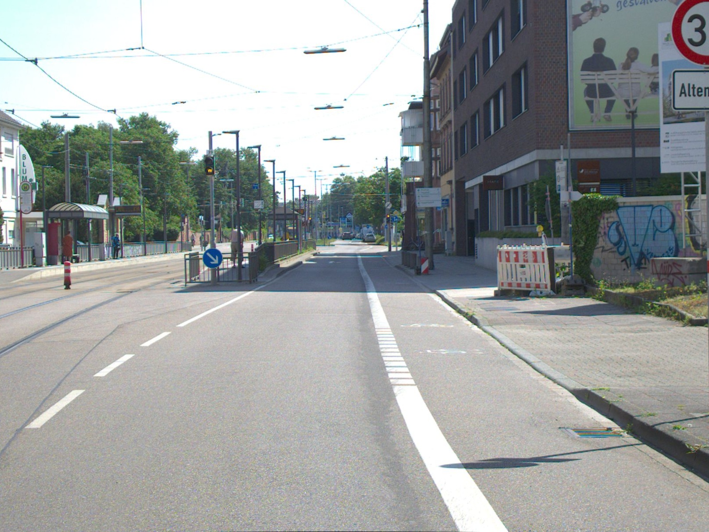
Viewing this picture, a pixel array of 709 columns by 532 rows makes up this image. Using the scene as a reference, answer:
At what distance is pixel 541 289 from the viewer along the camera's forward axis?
110 ft

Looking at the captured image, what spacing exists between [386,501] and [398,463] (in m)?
1.56

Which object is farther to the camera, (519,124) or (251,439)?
(519,124)

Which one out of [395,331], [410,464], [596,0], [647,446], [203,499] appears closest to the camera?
[203,499]

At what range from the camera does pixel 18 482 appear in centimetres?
955

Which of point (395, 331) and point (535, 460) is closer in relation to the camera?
point (535, 460)

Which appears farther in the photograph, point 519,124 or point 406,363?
point 519,124

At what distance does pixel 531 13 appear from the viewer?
5672 centimetres

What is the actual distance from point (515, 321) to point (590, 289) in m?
7.29

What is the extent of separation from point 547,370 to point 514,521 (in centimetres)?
957

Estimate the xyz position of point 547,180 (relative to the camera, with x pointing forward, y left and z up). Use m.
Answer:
(48.15, -6.10, 2.70)

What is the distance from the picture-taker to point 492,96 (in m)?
71.6

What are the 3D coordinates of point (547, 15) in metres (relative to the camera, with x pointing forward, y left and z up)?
(50.04, -6.34, 8.17)

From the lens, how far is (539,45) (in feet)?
172

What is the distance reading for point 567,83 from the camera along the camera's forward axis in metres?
50.0

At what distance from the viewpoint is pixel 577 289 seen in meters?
32.8

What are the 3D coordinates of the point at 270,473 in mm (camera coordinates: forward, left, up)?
(9964, 552, -1350)

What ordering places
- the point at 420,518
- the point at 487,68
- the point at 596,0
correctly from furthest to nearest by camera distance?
the point at 487,68, the point at 596,0, the point at 420,518

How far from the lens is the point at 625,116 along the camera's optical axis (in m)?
50.0

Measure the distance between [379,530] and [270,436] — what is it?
12.6 feet

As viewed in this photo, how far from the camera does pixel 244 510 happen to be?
28.0 feet

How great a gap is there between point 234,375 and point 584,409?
455 cm

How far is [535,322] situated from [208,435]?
1461 centimetres
